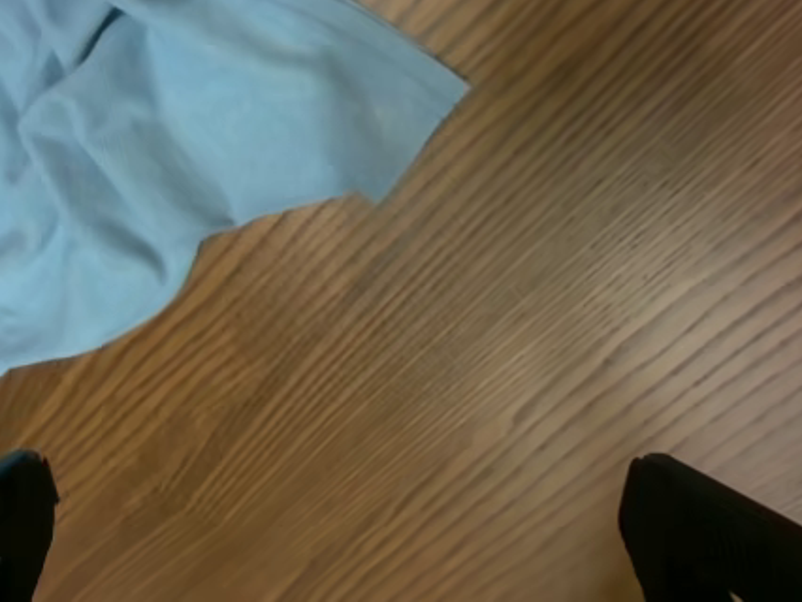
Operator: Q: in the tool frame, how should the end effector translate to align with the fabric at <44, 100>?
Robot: Left: 11.5 centimeters, then up: 3.0 centimeters.
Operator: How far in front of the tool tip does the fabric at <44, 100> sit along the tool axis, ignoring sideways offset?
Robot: 16.9 centimeters.
